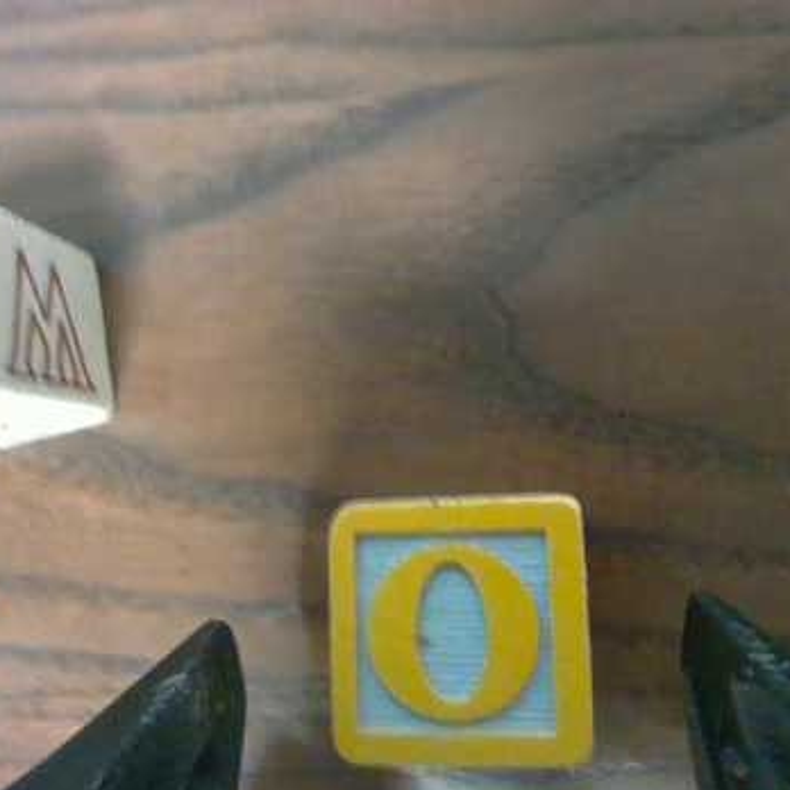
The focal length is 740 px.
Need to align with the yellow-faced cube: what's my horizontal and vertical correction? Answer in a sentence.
Aligning the claw with the yellow-faced cube in the gripper's own frame takes 2 millimetres to the right and 18 millimetres up.

